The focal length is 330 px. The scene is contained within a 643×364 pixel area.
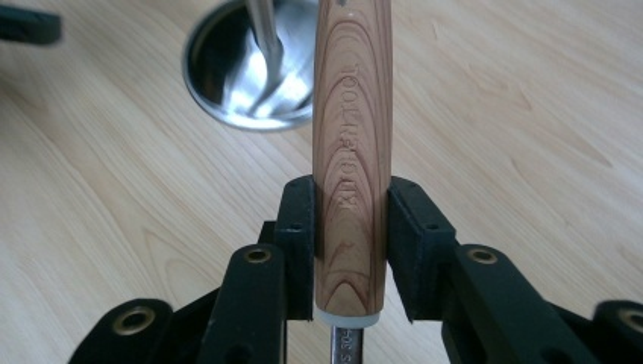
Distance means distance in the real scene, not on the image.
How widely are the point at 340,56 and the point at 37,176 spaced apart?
27.4cm

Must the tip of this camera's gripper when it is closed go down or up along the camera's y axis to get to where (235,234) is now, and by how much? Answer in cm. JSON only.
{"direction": "down", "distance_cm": 2.8}

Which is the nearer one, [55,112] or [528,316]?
[528,316]

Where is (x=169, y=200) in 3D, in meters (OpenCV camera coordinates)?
(-0.112, 0.013, 0.244)

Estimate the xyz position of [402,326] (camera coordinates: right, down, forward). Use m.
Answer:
(0.054, 0.094, 0.213)

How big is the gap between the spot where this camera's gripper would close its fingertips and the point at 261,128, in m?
0.168

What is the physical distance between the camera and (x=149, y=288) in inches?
8.76

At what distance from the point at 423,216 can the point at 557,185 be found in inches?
8.81

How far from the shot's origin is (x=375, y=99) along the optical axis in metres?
0.094

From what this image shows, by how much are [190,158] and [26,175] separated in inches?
4.94

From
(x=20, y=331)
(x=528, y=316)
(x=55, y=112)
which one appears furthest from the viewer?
(x=55, y=112)

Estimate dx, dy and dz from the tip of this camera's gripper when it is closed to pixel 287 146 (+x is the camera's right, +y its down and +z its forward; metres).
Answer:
(-0.035, -0.037, 0.145)

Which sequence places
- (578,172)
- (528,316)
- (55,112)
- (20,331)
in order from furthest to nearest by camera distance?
(55,112)
(578,172)
(20,331)
(528,316)

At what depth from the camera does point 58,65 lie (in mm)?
285

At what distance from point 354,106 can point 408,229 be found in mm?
38

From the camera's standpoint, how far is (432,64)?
0.924 ft

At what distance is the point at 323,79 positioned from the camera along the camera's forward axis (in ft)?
0.317

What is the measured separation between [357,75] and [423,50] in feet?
0.741

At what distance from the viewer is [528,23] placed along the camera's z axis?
0.295m

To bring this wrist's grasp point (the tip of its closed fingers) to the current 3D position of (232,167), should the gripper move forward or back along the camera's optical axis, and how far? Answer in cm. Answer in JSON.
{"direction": "forward", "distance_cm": 14.0}

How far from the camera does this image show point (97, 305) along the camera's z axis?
219 millimetres

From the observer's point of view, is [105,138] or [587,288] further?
[105,138]

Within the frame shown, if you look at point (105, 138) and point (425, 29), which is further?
point (425, 29)

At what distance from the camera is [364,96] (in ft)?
0.307

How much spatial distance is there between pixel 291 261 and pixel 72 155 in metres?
0.263

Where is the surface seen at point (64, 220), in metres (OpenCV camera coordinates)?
(-0.187, 0.028, 0.239)

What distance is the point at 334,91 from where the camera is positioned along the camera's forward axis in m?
0.095
